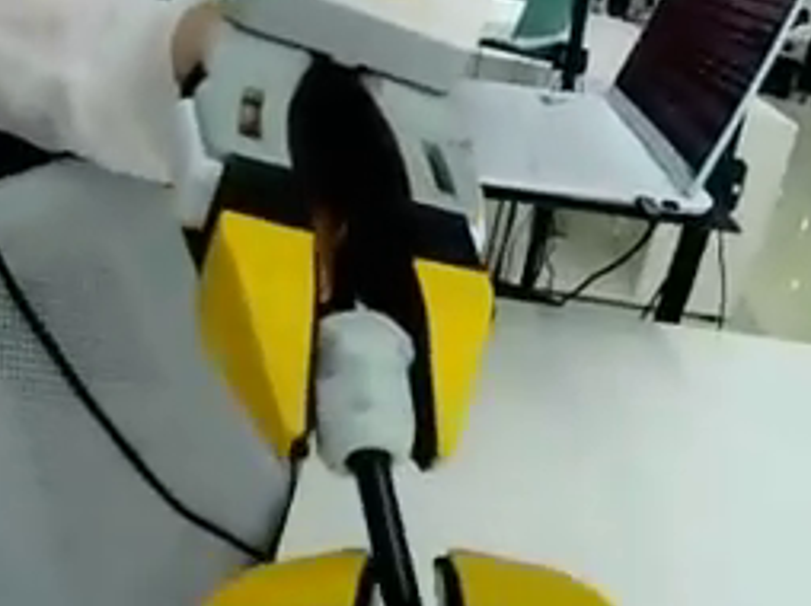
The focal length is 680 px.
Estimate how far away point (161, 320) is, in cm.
33.1
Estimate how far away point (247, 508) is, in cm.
37.4
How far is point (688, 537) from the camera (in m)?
0.405
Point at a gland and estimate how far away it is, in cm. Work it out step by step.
Location: (359, 390)
Edges: (314, 390), (410, 390)
Apparent span = 410 - 314 = 96 px
True span ≈ 1.8 cm
Distance from the camera = focal length * true span / apparent span = 680 * 1.8 / 96 = 12.8 cm
